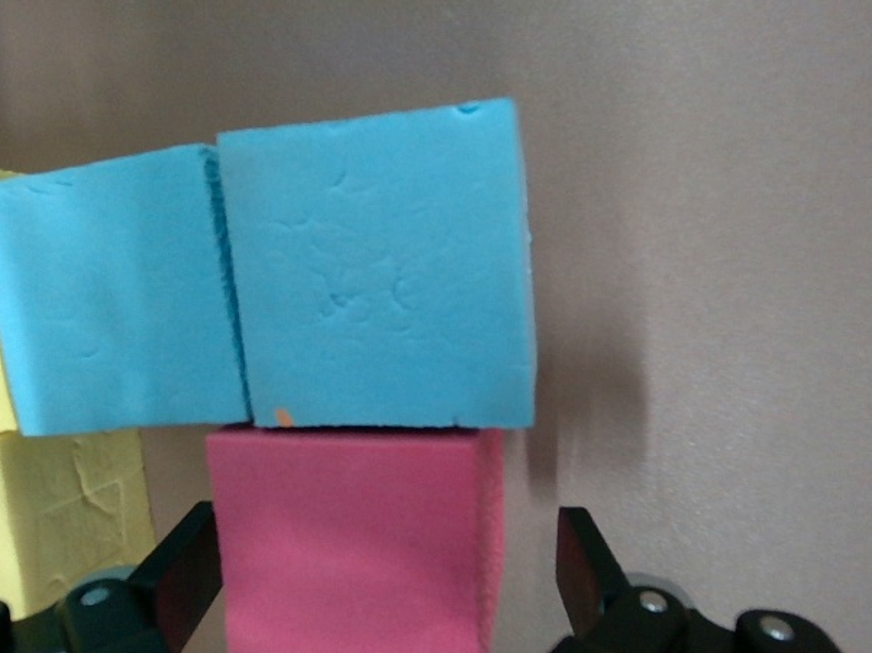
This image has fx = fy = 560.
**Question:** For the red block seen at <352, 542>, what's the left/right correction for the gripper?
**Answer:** left 0.5 centimetres

